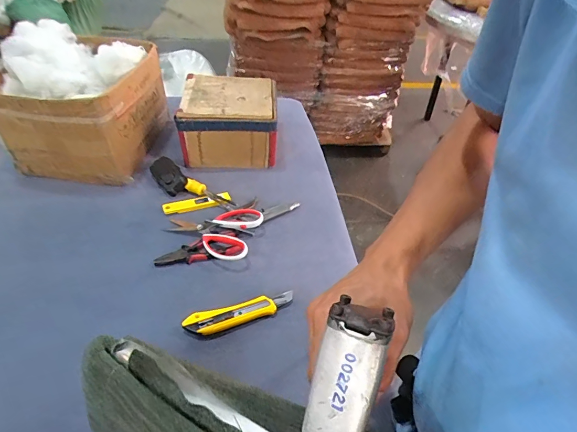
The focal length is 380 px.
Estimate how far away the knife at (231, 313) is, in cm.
57.8
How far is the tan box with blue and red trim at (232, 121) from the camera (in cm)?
90.2
